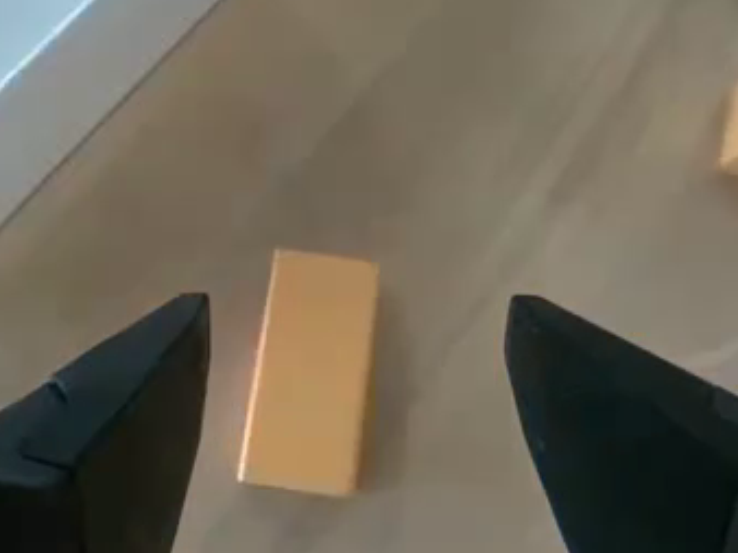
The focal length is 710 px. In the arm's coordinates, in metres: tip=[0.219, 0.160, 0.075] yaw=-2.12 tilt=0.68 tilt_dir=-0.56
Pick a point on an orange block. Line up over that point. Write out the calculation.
Orange block: at (304, 433)
Going straight down, the gripper lands at: (346, 375)
Gap right in the picture ≈ -0.011 m
Gap up in the picture ≈ -0.013 m
Picture right, in the arm's axes = (cos(yaw), sin(yaw)) = (cos(-2.12), sin(-2.12)) = (-0.522, -0.853)
Picture up, in the arm's axes = (-sin(yaw), cos(yaw)) = (0.853, -0.522)
Move = gap right * picture right + gap up * picture up = -0.011 * (-0.522, -0.853) + (-0.013) * (0.853, -0.522) = (-0.005, 0.016) m
New position = tip + move = (0.219, 0.160) + (-0.005, 0.016) = (0.214, 0.176) m
Distance to move = sqrt((-0.005)^2 + 0.016^2) = 0.017 m
Lined up before the move (within 0.02 m)? 0.017 < 0.02, so yes
